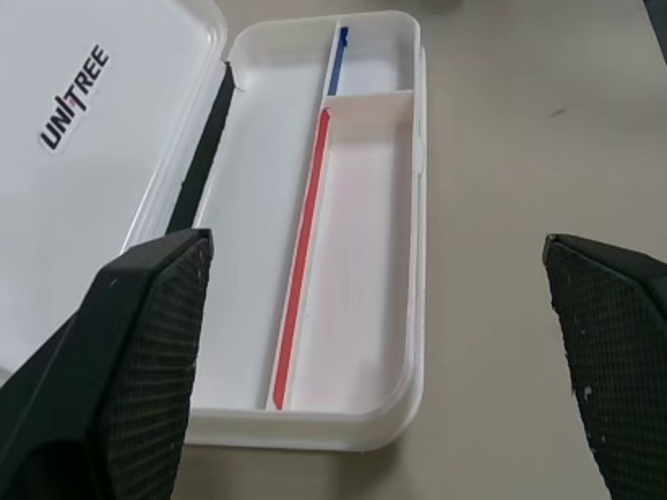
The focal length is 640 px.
From the viewpoint of this photo, the point at (38, 195) is 19 centimeters away.
When the point at (625, 21) and the point at (107, 90) are compared by distance to the camera, the closer is the point at (107, 90).
The depth gap between the point at (460, 236) and the farther point at (361, 44) is 6 centimeters.
A string stretched from the point at (38, 195) to the point at (460, 236) would measure 13 centimeters.
From where the picture was taken, the point at (611, 255) is about 9 centimeters away.
The distance between the lens and the point at (487, 119) is 25 centimeters.
